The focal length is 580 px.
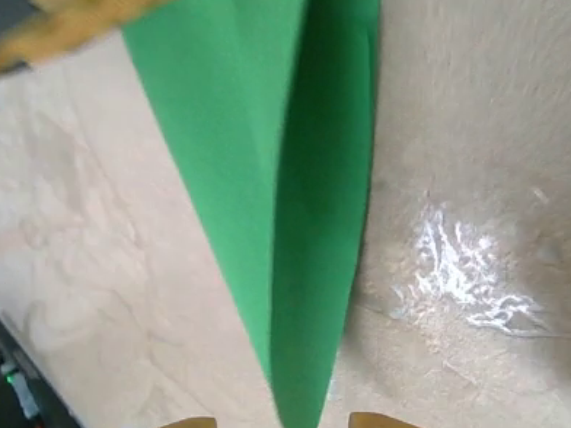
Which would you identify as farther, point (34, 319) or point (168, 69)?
point (34, 319)

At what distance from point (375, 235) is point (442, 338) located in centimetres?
2.4

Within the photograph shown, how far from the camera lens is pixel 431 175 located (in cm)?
10.3

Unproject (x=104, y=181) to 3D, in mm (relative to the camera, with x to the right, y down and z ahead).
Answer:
(-70, -12, 221)

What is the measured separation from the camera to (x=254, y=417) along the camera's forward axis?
18.3 centimetres

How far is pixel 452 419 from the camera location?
0.382 feet

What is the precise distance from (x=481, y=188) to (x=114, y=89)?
0.135 metres

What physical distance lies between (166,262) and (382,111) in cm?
11.6

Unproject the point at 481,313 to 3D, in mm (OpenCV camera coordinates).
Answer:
(35, 18, 103)

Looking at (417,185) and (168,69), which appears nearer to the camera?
(417,185)

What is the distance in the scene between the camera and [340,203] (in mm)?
118

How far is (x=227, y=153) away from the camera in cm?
14.3

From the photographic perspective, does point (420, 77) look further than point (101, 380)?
No

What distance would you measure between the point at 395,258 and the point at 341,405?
0.050 m

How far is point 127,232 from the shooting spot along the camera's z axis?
0.717ft

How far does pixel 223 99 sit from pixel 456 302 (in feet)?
0.237

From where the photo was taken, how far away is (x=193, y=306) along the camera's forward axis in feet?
0.635

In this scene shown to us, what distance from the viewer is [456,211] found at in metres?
0.101

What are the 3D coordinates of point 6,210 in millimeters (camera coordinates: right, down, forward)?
(-176, -2, 359)

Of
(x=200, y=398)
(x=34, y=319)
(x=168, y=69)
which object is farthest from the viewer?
(x=34, y=319)

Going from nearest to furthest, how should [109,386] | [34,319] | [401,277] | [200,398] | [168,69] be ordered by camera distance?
[401,277] < [168,69] < [200,398] < [109,386] < [34,319]

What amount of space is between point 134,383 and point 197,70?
0.176 metres

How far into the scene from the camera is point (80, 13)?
0.337ft
